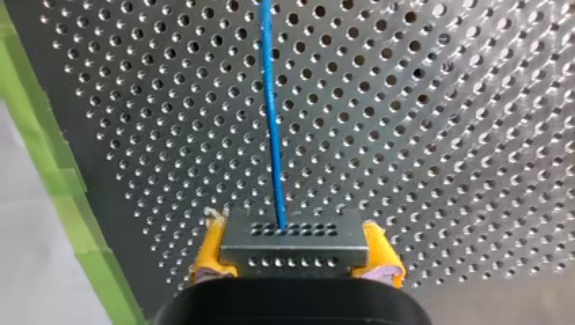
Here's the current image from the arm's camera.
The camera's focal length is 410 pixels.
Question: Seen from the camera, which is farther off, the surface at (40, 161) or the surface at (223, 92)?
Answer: surface at (40, 161)

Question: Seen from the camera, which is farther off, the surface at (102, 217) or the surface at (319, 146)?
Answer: surface at (102, 217)

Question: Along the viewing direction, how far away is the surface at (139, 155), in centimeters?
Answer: 36.2

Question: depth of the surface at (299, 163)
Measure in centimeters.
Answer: 34.4

